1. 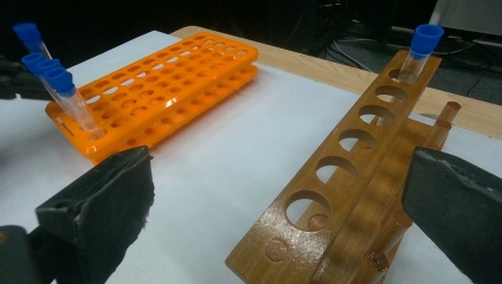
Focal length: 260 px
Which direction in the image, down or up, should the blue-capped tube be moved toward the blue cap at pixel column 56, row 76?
down

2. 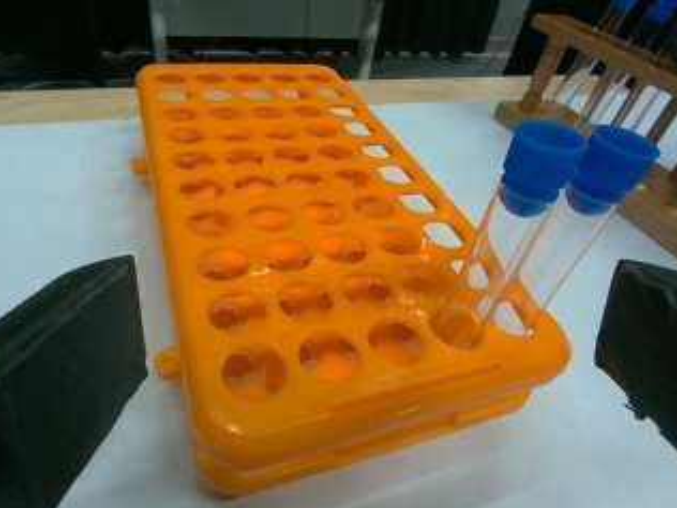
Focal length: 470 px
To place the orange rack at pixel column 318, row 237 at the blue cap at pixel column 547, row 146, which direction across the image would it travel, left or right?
right

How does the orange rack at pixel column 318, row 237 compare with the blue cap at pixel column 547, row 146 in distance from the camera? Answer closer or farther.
farther

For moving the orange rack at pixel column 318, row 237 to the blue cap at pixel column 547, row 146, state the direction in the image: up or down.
up

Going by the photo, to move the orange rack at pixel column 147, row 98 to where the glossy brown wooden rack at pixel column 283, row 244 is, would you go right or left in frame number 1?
right

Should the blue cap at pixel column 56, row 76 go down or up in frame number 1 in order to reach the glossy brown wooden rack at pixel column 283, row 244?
down

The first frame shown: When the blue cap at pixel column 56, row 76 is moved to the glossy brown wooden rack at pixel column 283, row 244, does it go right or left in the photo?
right

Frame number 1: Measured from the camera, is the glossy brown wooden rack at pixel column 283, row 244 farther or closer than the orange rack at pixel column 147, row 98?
closer

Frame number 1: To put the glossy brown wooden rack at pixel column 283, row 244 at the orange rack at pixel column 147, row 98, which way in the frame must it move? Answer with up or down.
up

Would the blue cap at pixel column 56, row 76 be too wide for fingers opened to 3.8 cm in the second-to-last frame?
no

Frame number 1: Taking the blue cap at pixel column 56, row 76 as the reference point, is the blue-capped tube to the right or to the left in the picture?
right

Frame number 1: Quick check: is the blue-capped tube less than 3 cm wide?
yes

